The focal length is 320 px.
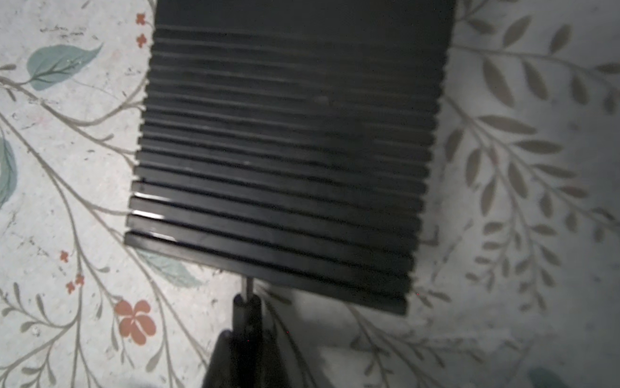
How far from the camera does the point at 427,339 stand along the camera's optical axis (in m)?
0.099

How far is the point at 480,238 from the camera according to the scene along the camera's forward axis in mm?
95

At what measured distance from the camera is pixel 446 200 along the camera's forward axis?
9.5cm

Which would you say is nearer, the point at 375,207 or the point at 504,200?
the point at 375,207

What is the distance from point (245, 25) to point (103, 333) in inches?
4.18

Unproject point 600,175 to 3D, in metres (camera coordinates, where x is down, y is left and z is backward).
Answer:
(-0.005, -0.069, -0.093)

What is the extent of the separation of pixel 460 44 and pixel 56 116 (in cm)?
12.9

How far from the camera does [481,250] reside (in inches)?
3.77

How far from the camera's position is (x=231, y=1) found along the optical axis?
0.067 metres

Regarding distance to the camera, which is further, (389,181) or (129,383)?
(129,383)

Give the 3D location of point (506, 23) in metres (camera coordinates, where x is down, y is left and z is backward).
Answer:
(-0.041, -0.049, -0.090)

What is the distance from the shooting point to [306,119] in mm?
69

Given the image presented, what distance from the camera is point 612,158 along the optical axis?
93 mm

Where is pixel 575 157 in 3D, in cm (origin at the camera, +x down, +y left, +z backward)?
(-0.9, -6.4, -9.3)

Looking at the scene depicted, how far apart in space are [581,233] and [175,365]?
0.391 ft

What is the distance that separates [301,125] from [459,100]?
48 millimetres

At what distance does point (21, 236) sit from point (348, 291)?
0.118 m

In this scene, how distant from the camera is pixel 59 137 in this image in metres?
0.098

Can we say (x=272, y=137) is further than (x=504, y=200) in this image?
No

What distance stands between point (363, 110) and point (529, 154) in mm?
51

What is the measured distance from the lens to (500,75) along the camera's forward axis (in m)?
0.091
